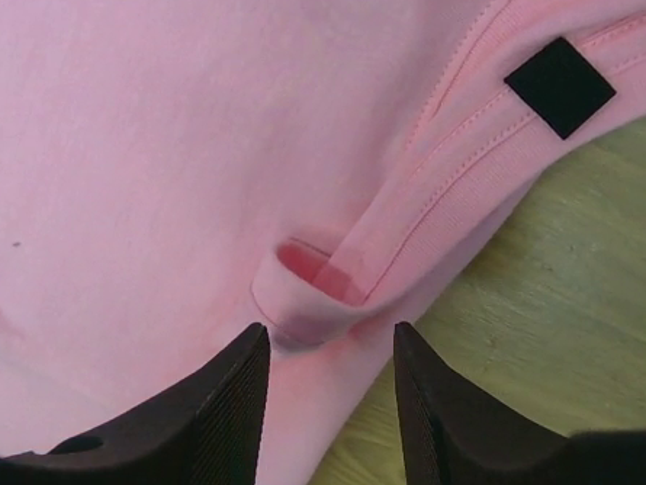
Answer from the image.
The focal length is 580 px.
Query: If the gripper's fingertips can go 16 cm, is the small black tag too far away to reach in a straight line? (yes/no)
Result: no
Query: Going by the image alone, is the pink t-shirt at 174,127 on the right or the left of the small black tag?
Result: left
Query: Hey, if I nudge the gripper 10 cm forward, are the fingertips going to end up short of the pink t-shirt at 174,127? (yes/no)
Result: no
